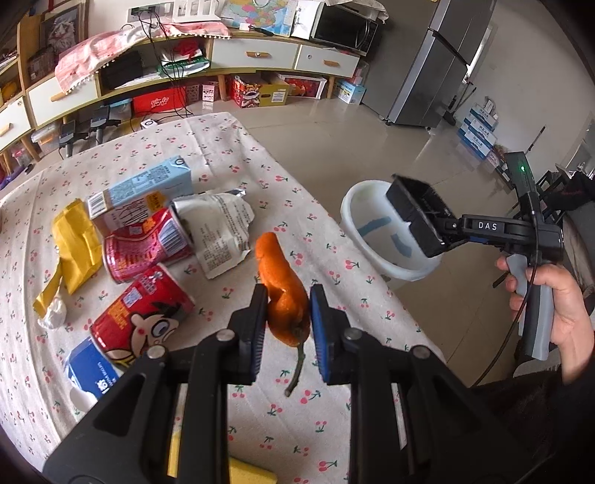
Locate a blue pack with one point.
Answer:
[93, 369]

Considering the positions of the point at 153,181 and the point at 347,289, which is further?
the point at 347,289

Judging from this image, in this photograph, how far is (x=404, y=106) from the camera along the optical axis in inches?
48.11

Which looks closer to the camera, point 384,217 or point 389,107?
point 384,217

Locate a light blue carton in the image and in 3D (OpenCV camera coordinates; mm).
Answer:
[141,190], at (-141, -42, 186)

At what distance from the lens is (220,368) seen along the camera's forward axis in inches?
2.32

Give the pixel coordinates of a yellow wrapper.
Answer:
[74, 246]

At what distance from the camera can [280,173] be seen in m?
0.319

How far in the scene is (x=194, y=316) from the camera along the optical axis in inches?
7.14

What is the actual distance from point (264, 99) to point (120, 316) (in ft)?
3.972

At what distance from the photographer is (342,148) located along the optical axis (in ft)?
3.303

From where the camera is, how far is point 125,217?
19.0 centimetres

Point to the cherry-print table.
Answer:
(335, 302)

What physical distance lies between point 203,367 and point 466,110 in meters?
3.767

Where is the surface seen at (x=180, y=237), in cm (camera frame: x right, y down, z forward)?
(-9.1, 0.3, 18.0)

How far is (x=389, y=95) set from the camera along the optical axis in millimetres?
1244

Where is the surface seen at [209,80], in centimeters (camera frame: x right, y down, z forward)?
(-41.3, -80.2, 95.3)

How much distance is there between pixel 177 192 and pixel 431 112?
2039 mm

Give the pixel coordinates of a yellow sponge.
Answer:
[245,473]

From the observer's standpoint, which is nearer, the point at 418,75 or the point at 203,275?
the point at 203,275

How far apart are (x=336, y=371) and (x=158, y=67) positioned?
4.057 ft

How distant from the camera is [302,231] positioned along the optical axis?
26.4cm

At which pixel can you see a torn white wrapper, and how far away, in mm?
[219, 231], 217 mm
